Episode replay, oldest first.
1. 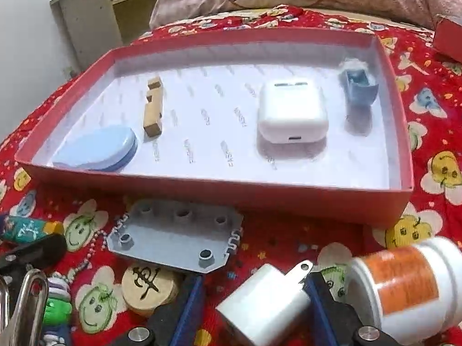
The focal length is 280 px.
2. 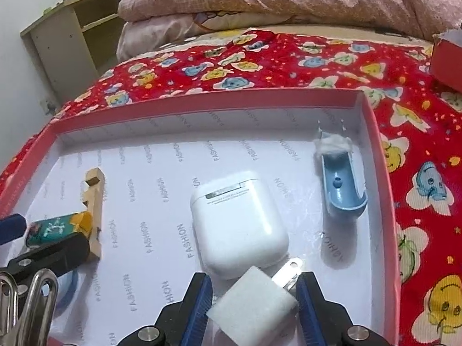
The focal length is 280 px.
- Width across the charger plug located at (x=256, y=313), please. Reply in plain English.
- Somewhere near 0.026 meters.
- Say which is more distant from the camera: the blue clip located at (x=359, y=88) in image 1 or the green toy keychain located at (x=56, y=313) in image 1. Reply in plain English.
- My answer is the blue clip.
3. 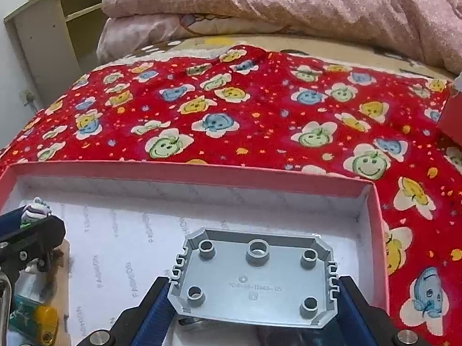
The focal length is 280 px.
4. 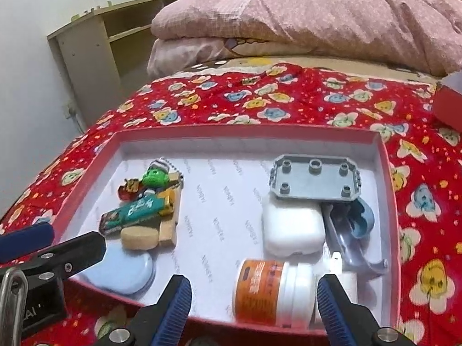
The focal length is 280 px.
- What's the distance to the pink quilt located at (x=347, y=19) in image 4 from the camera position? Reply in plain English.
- The depth is 0.542 meters.
